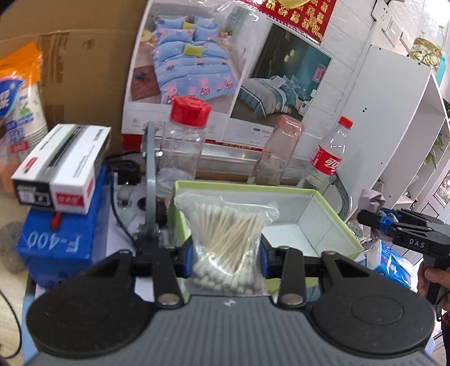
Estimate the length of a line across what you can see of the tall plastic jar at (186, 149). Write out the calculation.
Real size ≈ 6.2 cm
Edges: (161, 144), (201, 152)
Apparent size = √((201 - 161)² + (152 - 144)²) = 41 px
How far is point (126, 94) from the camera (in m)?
0.299
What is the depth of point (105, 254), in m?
0.238
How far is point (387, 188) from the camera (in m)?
0.647
